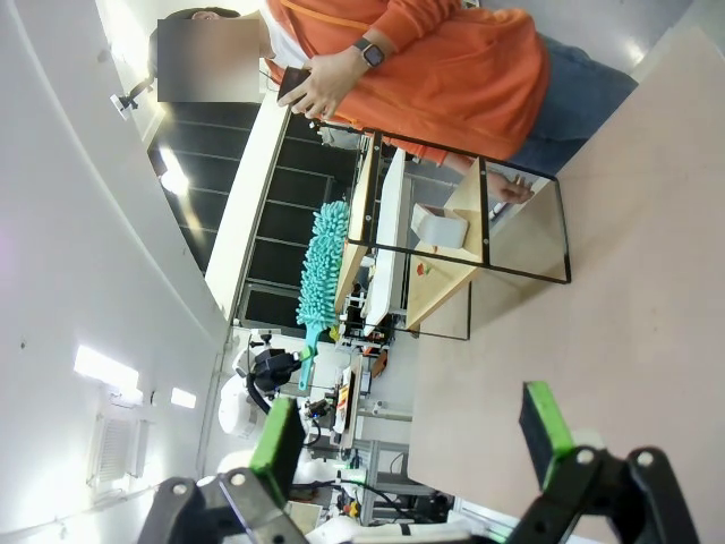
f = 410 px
Operator: Which has more distance from the camera: the shelf near x=436, y=283 or the spot at pixel x=361, y=484?
Robot: the spot at pixel x=361, y=484
Operator: The spot at pixel x=448, y=332 is how far from the camera? Don't use digits.
Robot: one hundred twenty-one centimetres
Operator: Relative to the camera, is the spot at pixel x=301, y=192 farther off than the spot at pixel x=107, y=255? Answer yes or no.
Robot: yes
Operator: Verify: the spot at pixel x=94, y=482 has smaller depth from the camera than the spot at pixel x=681, y=255. Answer yes or no.
Robot: no
Operator: Find the distance between the spot at pixel x=82, y=485 and the camera. Don't use digits.
Robot: two hundred eleven centimetres
